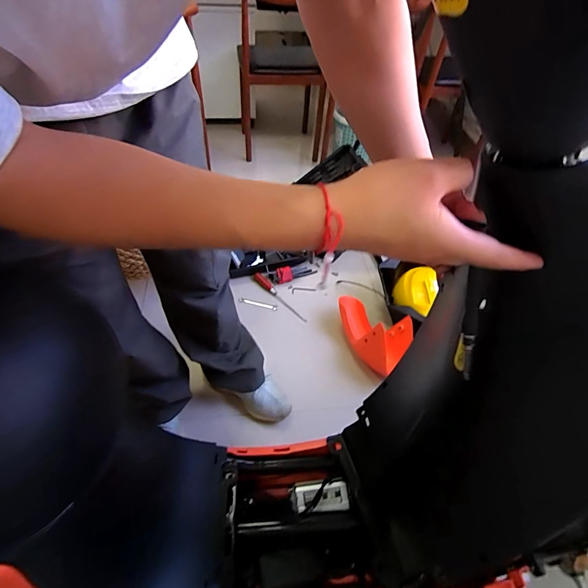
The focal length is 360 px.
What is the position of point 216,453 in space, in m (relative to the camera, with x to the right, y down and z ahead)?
(-0.142, 0.290, 0.646)

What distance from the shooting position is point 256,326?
1.167 meters

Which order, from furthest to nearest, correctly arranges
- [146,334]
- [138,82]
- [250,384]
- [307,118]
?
[307,118], [250,384], [146,334], [138,82]

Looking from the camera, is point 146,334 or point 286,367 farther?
point 286,367

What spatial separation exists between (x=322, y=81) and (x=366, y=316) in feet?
3.621

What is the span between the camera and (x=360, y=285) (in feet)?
4.159

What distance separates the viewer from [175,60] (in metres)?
0.481

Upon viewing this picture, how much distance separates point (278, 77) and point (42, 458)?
5.261ft

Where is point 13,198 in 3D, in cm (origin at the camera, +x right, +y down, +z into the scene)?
(-18.3, -6.2, 22.8)

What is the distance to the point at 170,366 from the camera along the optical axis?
83.0 centimetres

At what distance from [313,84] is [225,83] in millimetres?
414

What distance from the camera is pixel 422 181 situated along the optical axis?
0.223m

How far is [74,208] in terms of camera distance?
242mm

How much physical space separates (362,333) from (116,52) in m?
0.956

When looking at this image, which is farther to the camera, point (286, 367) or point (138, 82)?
point (286, 367)

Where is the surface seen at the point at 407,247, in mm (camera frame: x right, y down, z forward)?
(74, -30, 243)

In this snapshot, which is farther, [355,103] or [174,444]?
[174,444]

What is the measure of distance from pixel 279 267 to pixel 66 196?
1023 millimetres

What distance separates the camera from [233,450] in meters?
0.668

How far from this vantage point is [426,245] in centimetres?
23.5

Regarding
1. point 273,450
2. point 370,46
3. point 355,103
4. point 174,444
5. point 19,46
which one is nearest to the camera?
point 19,46

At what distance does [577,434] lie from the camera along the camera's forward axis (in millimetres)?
429

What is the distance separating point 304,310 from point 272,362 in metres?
0.217
